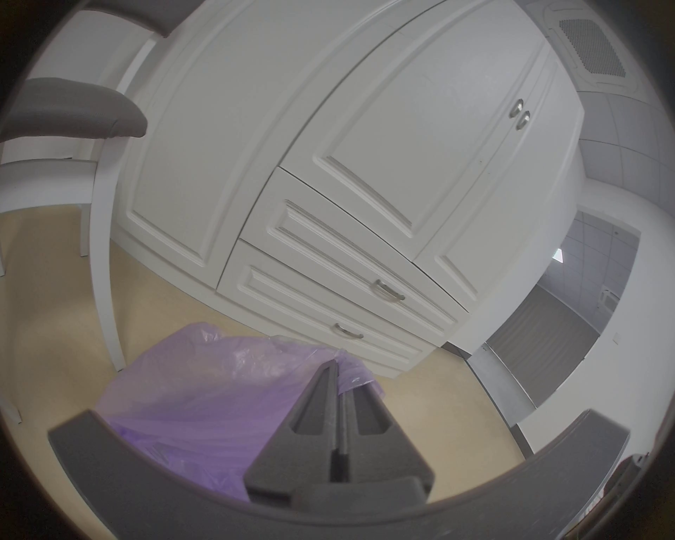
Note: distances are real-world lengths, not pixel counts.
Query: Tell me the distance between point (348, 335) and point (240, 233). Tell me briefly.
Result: 43 centimeters or so.
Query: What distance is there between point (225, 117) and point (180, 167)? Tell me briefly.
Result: Looks like 15 centimeters.
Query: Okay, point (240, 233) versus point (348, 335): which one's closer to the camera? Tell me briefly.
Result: Point (240, 233), it seems.
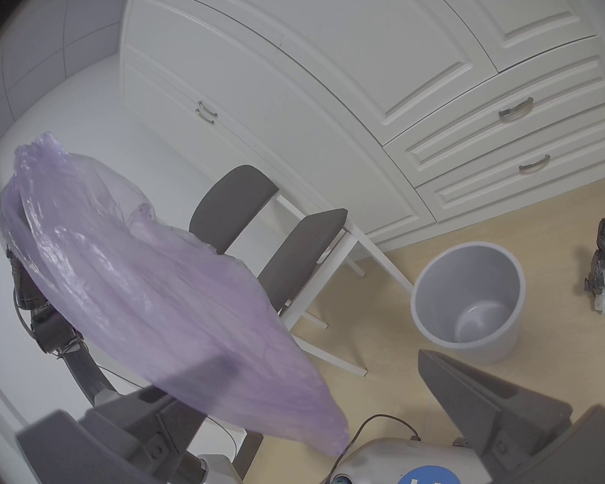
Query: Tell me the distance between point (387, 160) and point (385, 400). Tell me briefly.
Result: 76 centimeters or so.
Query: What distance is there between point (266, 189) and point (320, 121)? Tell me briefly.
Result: Looks like 33 centimeters.
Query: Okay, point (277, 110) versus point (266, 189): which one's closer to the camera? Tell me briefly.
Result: Point (277, 110), it seems.
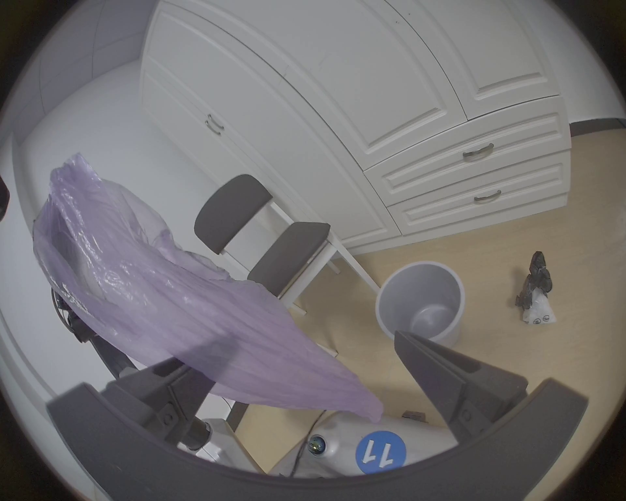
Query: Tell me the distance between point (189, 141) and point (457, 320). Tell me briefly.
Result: 138 centimeters or so.
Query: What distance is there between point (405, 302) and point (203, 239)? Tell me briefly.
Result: Looks like 86 centimeters.
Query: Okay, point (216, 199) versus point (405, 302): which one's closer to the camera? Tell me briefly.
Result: Point (405, 302), it seems.
